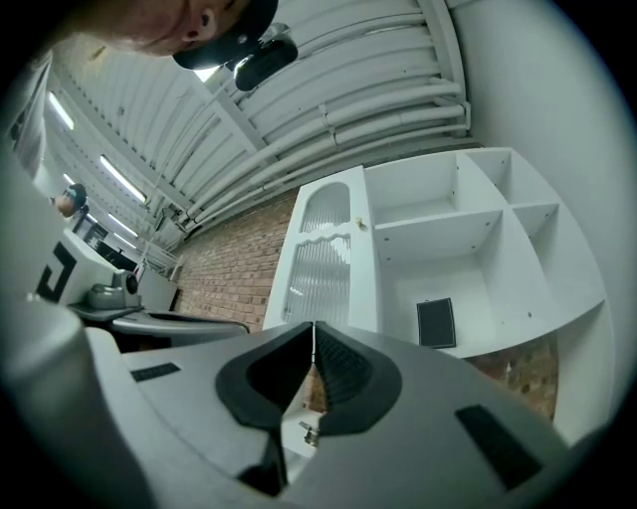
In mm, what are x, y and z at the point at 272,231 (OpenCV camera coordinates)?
(-375, -159, 1176)

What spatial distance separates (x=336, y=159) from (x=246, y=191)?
1.008 metres

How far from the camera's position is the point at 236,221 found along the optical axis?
1.676 m

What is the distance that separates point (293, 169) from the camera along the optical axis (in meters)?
1.278

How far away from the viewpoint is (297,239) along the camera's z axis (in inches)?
19.56

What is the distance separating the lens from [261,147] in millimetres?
1272

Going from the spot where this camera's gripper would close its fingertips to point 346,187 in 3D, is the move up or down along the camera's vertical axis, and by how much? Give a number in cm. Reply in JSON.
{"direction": "up", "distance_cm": 29.4}

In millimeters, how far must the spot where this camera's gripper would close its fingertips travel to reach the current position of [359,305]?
222

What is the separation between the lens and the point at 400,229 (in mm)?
379

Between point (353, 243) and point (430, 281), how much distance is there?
341mm

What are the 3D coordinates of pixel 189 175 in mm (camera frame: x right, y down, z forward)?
(-1916, -1120, 1686)

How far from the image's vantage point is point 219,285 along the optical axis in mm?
1143

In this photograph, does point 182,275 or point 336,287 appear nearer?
point 336,287

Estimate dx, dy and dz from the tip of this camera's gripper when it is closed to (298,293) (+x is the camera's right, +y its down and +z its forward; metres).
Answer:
(-0.050, 0.065, 0.297)

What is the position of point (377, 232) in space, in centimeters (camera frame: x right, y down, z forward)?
(16.5, -5.3, 40.5)

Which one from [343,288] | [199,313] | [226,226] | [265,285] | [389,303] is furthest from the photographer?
[226,226]

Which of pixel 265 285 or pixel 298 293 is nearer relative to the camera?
pixel 298 293

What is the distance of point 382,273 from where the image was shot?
0.562 metres

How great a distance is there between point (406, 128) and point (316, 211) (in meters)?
0.993

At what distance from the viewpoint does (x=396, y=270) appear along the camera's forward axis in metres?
0.540

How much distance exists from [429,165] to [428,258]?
369 mm

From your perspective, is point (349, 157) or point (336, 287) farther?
point (349, 157)

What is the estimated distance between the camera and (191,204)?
2.178 meters

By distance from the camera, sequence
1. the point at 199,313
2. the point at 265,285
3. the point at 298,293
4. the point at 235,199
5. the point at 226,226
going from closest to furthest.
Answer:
the point at 298,293
the point at 265,285
the point at 199,313
the point at 235,199
the point at 226,226

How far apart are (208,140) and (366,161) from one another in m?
1.771

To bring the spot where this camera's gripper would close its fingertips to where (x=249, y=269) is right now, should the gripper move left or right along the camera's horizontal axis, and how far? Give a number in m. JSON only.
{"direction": "left", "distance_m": 0.508}

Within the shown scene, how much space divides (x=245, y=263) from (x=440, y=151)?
1.734 m
